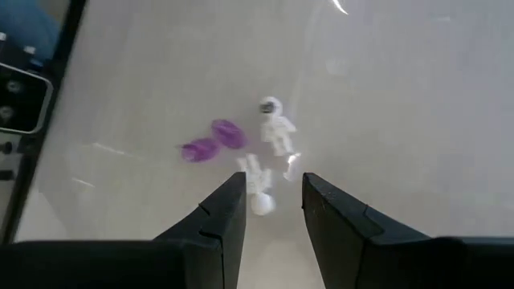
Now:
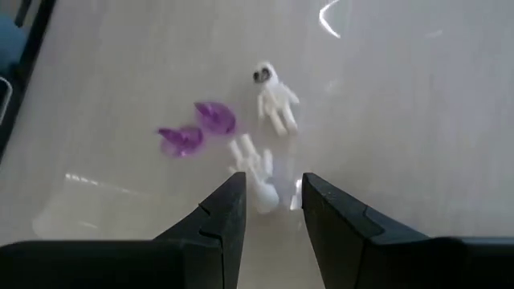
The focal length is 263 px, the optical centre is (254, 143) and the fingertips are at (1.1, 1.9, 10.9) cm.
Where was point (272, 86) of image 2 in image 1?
[275, 118]
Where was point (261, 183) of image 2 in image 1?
[261, 194]
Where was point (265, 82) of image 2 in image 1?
[269, 114]
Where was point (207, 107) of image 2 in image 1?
[221, 127]
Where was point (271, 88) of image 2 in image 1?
[274, 120]
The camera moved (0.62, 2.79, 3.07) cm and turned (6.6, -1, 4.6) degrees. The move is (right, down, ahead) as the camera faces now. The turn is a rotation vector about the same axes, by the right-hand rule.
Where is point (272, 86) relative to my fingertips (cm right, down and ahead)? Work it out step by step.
Match in image 1: (275, 118)
Lens distortion: small
Corrected for the turn = (275, 118) rotated by (-6.6, 1, -4.6) degrees = (279, 147)
Disparity in y = 147 - 86 = 61 px
Pixels from centre = 147 - 143 = 4 px
Depth = (focal length · move down - pixels from centre · move ahead) / disparity = (263 · 2.79 - 4 · 3.07) / 61 = (733.77 - 12.28) / 61 = 721.49 / 61 = 11.8 cm
Right of the camera = (x - centre x) · depth / focal length = (272 - 254) · 11.8 / 263 = 0.8 cm
Down from the camera = (y - centre y) · depth / focal length = (86 - 143) · 11.8 / 263 = -2.6 cm
Offset = (right, down, depth) - fingertips = (0.8, -2.6, 11.8) - (1.1, 1.9, 10.9) = (-0.3, -4.5, 0.9) cm
Between the fingers? no
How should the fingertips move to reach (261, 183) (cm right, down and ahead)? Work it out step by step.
Match in image 1: (261, 194)
Lens distortion: small
Corrected for the turn = (261, 194) rotated by (-6.6, 1, -4.6) degrees = (271, 225)
Disparity in y = 225 - 183 = 42 px
Pixels from centre = 225 - 143 = 82 px
Depth = (focal length · move down - pixels from centre · move ahead) / disparity = (263 · 2.79 - 82 · 3.07) / 42 = (733.77 - 251.74) / 42 = 482.03 / 42 = 11.5 cm
Right of the camera = (x - centre x) · depth / focal length = (261 - 254) · 11.5 / 263 = 0.3 cm
Down from the camera = (y - centre y) · depth / focal length = (183 - 143) · 11.5 / 263 = 1.7 cm
Offset = (right, down, depth) - fingertips = (0.3, 1.7, 11.5) - (1.1, 1.9, 10.9) = (-0.8, -0.2, 0.6) cm
Between the fingers? maybe
